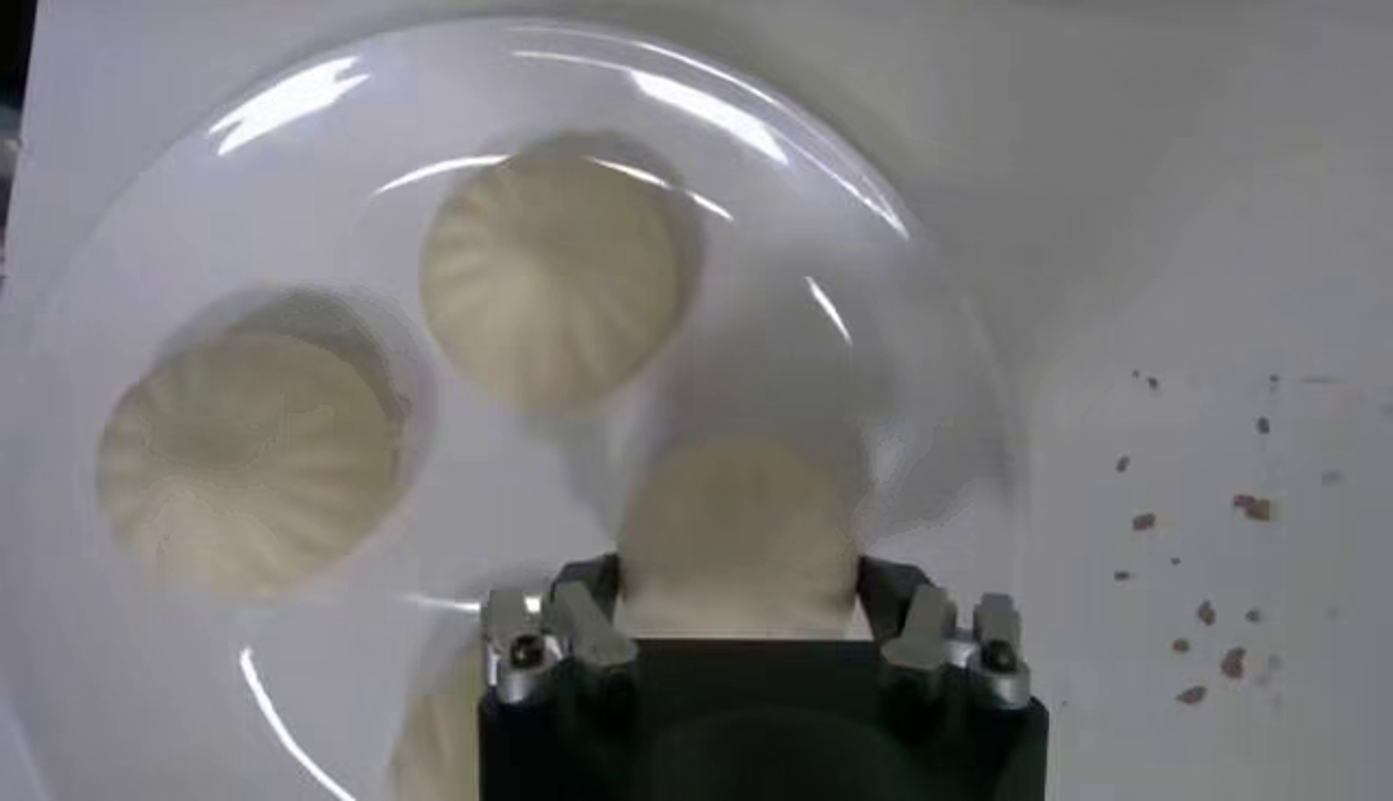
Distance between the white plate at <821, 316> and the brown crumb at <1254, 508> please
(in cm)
17.7 centimetres
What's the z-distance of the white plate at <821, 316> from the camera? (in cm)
24.2 centimetres
